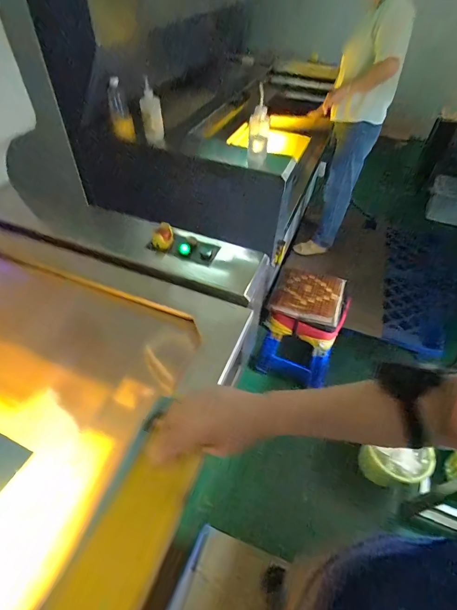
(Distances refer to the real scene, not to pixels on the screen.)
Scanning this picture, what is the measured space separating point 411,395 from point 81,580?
1.399ft

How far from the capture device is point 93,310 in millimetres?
1119

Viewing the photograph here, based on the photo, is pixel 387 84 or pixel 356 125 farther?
pixel 356 125

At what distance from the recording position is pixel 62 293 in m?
1.069

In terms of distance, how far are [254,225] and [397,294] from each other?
1191 mm

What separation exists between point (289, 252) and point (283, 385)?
1026 mm

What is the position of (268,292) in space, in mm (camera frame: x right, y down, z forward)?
(175, -56, 1452)

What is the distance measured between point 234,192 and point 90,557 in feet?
4.198

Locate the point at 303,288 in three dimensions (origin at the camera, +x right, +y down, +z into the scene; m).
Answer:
(0.332, -0.074, 1.486)

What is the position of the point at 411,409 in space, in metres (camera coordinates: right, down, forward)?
(0.218, 0.124, 0.396)

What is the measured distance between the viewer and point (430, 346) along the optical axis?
5.975ft

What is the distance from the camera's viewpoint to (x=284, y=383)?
1718 millimetres

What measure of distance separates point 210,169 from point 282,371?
1.017 m

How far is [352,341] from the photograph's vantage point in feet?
5.965

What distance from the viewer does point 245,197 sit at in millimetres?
1418

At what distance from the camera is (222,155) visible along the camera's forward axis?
127.8 cm

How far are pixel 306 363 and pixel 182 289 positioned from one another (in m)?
1.021

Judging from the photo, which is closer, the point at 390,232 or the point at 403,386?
the point at 403,386

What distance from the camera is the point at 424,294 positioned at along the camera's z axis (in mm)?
2041

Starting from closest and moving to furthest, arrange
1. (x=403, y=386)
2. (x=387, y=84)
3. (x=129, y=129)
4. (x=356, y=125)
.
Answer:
(x=403, y=386)
(x=129, y=129)
(x=387, y=84)
(x=356, y=125)

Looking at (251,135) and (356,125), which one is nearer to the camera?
(251,135)

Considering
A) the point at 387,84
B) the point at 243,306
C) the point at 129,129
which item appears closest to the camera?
the point at 243,306

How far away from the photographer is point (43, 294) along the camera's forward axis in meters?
1.044
